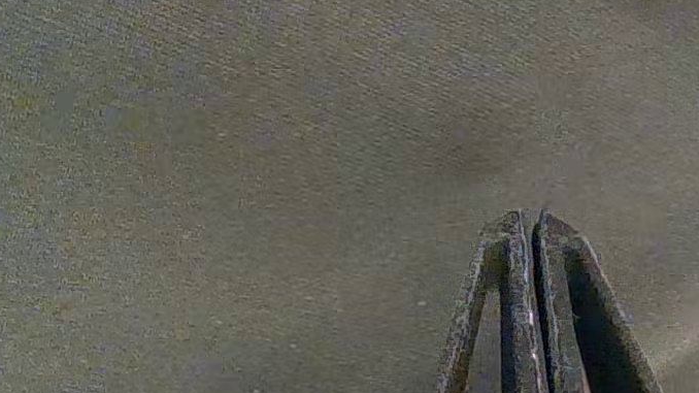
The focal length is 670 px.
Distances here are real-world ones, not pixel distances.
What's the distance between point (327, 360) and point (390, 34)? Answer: 6.6cm
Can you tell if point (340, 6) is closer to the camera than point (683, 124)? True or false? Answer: true
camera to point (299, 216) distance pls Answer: 13.4cm
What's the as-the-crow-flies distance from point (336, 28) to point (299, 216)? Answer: 3.6cm
